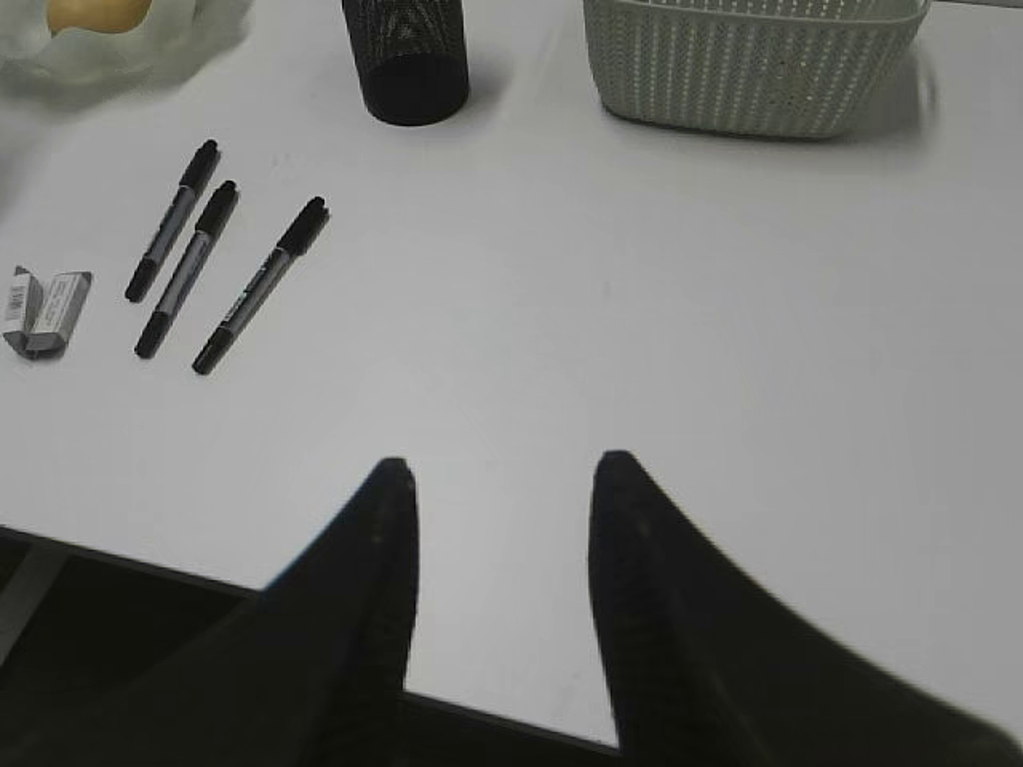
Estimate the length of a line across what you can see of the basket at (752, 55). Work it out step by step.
Actual span ≈ 17.2 cm
Opposite edges: (592, 70), (894, 70)
Span in the image = 894 - 592 = 302 px
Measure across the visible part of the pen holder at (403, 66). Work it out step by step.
Actual span ≈ 7.1 cm
Opposite edges: (355, 65), (465, 56)
Span in the image = sqrt((465 - 355)^2 + (65 - 56)^2) = 110 px
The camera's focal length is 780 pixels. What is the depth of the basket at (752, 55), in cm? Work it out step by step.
Depth = focal length * actual span / span in the image = 780 * 17.2 / 302 = 44.4 cm
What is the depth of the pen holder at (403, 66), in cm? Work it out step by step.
Depth = focal length * actual span / span in the image = 780 * 7.1 / 110 = 50.3 cm
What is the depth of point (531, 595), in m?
0.33
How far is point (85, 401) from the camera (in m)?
0.41
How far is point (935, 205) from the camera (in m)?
0.45
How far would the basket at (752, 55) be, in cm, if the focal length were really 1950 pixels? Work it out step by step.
Depth = focal length * actual span / span in the image = 1950 * 17.2 / 302 = 111.1 cm
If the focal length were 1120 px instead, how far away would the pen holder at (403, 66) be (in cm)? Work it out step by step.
Depth = focal length * actual span / span in the image = 1120 * 7.1 / 110 = 72.3 cm
